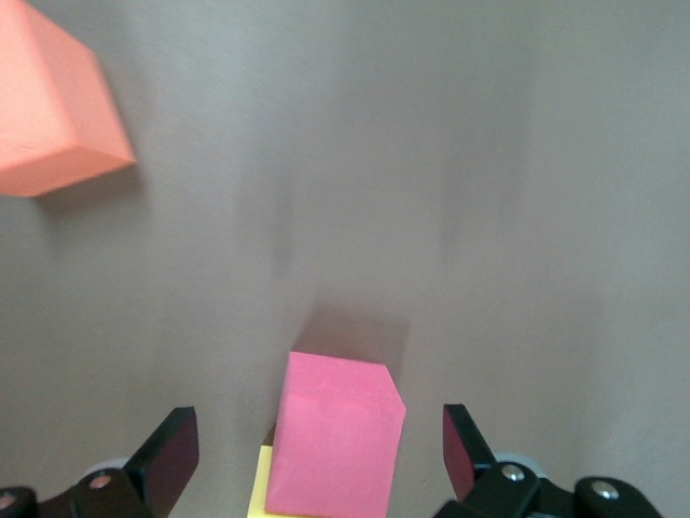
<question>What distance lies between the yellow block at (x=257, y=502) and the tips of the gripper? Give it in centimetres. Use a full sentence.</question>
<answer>The Euclidean distance from the gripper fingertips to the yellow block at (x=257, y=502) is 7.3 centimetres.</answer>
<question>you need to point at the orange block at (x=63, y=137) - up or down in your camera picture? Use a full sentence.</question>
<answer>To point straight at the orange block at (x=63, y=137), the robot's hand shifts in its camera picture up.</answer>
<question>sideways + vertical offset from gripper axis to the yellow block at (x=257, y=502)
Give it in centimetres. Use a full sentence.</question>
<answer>The alignment correction needed for the yellow block at (x=257, y=502) in the gripper's frame is 3.2 centimetres left and 5.9 centimetres down.</answer>
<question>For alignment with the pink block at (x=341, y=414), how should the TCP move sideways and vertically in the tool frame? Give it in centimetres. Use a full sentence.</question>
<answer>Getting the TCP in line with the pink block at (x=341, y=414) takes 0.8 centimetres right and 1.1 centimetres down.</answer>
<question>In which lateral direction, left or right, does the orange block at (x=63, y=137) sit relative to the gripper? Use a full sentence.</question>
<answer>Horizontally, the orange block at (x=63, y=137) is offset from the gripper to the left.</answer>
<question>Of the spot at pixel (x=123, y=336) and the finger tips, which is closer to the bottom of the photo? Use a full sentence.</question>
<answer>The finger tips are closer to the bottom edge than the spot at pixel (x=123, y=336).</answer>
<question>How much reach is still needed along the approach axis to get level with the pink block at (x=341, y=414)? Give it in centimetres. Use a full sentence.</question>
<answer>The gripper's remaining advance to be level with the pink block at (x=341, y=414) is 2.0 centimetres.</answer>
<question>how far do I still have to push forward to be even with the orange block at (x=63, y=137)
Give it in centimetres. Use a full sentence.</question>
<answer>Along the gripper's pointing direction, the orange block at (x=63, y=137) lies ahead of the fingertips by 2.4 centimetres.</answer>
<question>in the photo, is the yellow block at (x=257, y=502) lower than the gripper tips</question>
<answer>Yes.</answer>
